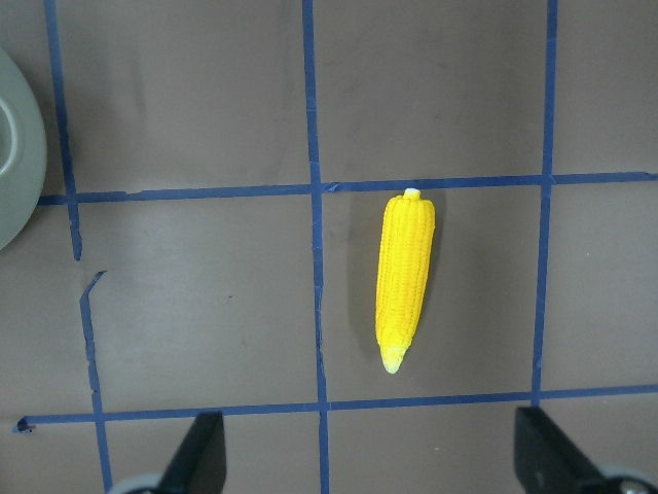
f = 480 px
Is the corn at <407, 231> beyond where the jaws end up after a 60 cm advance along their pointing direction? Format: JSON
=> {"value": false}
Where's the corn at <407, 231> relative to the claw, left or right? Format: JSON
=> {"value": "right"}
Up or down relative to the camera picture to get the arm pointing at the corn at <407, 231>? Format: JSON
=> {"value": "up"}
